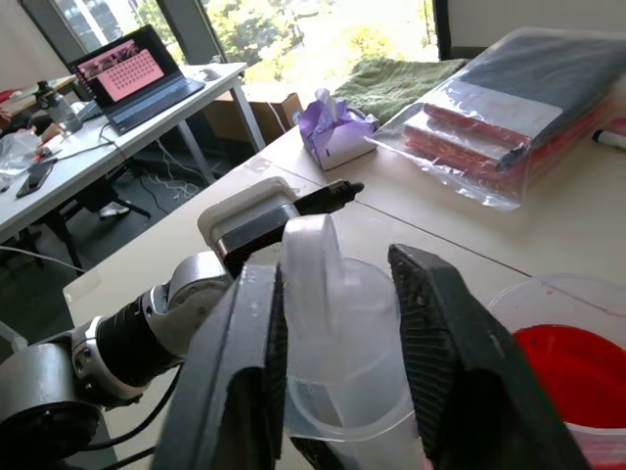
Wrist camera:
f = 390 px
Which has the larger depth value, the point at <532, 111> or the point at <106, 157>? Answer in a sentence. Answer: In this photo, of the point at <532, 111> and the point at <106, 157>, the more distant one is the point at <106, 157>.
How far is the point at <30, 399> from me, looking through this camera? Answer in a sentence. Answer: The estimated depth of the point at <30, 399> from the camera is 9.1 in.
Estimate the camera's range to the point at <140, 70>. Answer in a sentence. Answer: Measured from the camera, the point at <140, 70> is 48.9 in away.
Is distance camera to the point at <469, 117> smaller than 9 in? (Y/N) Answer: N
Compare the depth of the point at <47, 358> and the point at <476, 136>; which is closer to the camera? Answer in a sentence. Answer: The point at <47, 358> and the point at <476, 136> differ in depth, and the closer of them is the point at <47, 358>.
